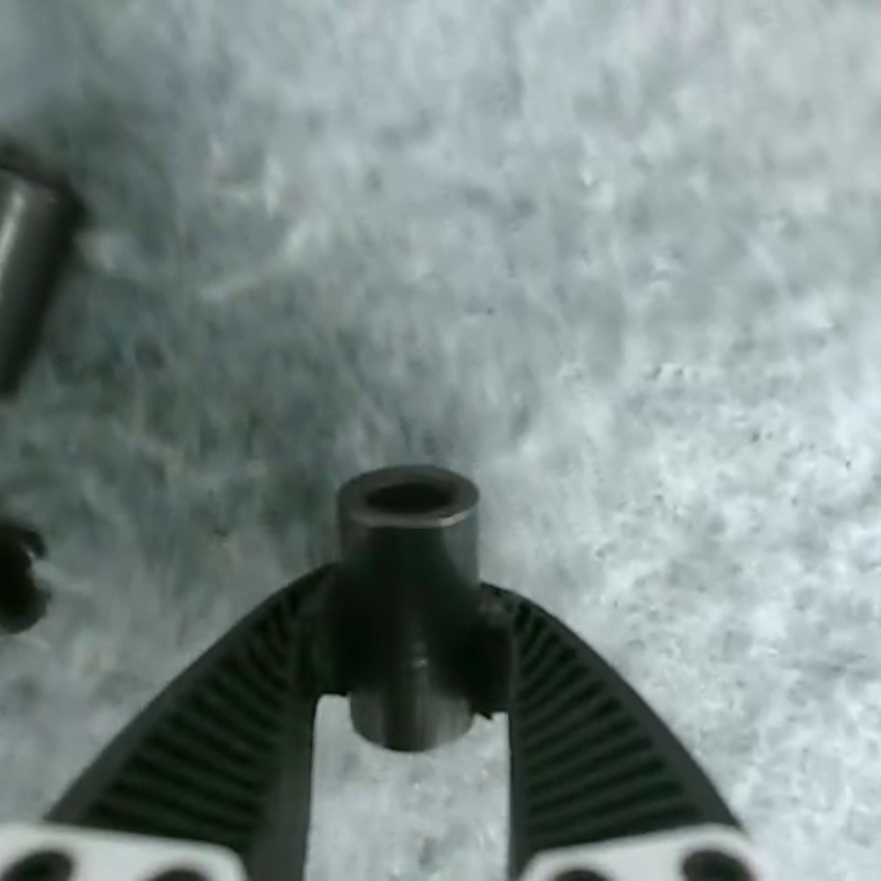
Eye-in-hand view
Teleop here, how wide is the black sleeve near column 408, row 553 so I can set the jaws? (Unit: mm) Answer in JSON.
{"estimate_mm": 20}
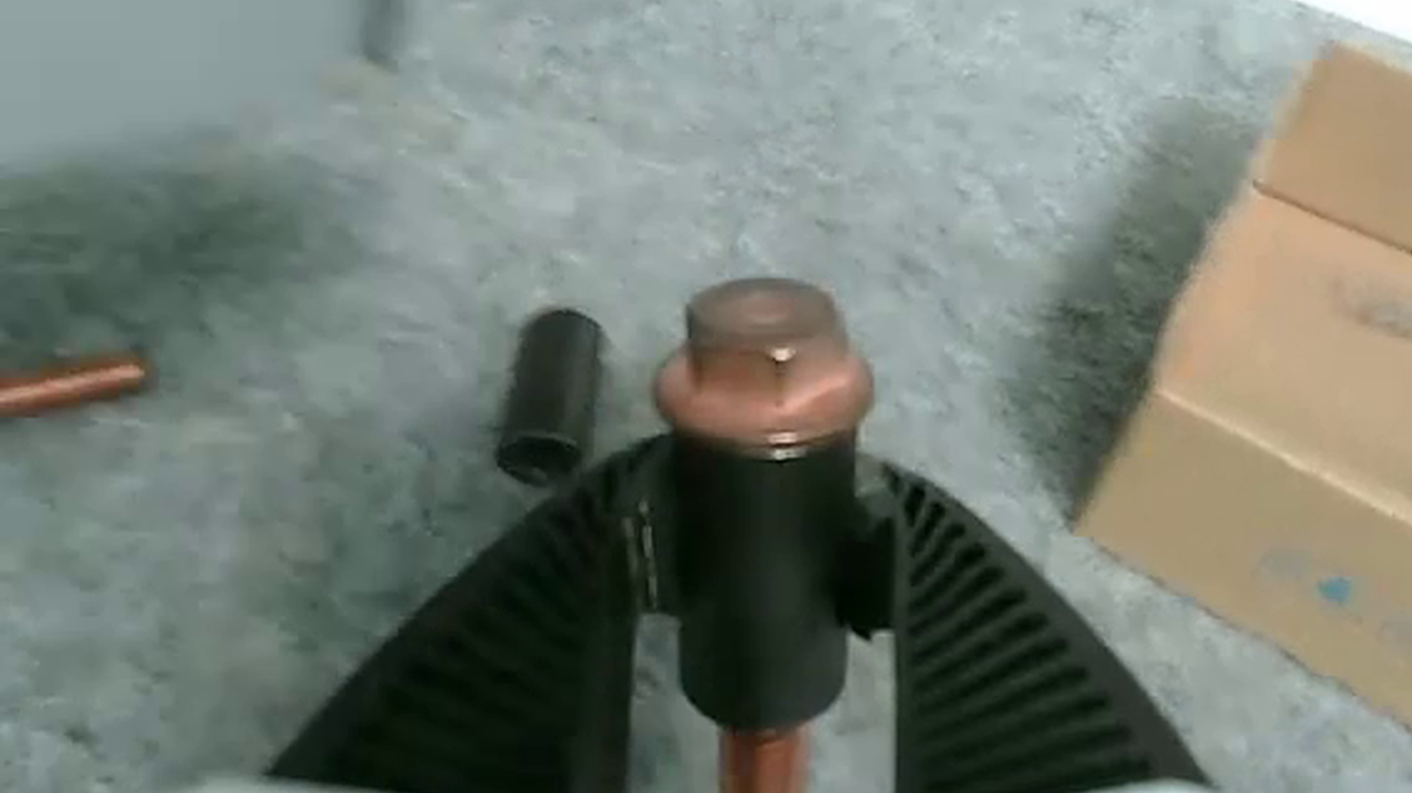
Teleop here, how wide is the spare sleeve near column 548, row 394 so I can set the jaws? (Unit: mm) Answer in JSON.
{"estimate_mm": 17}
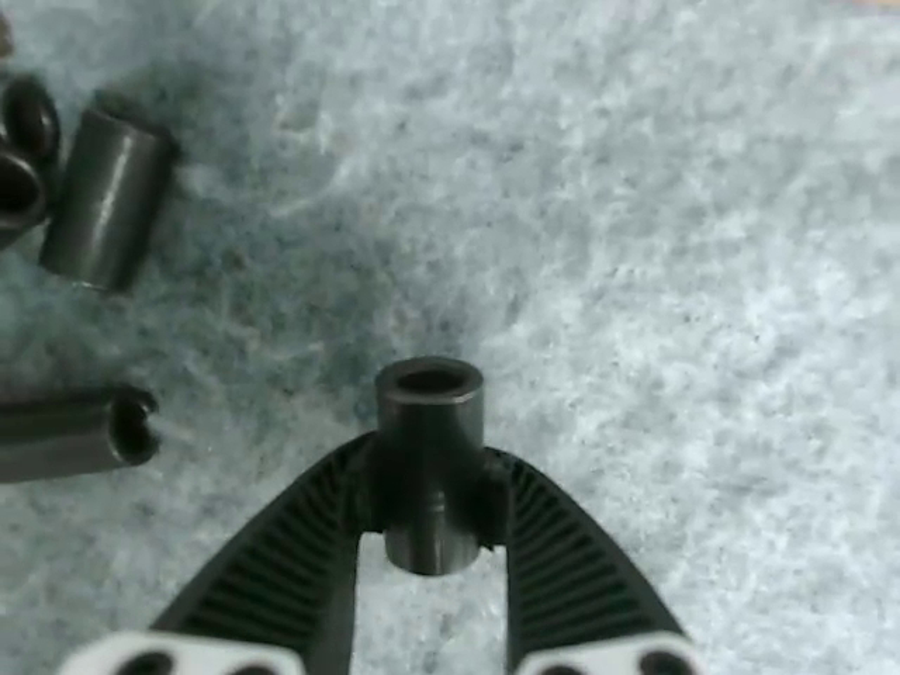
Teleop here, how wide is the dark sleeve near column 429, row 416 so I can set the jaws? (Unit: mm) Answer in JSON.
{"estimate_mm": 20}
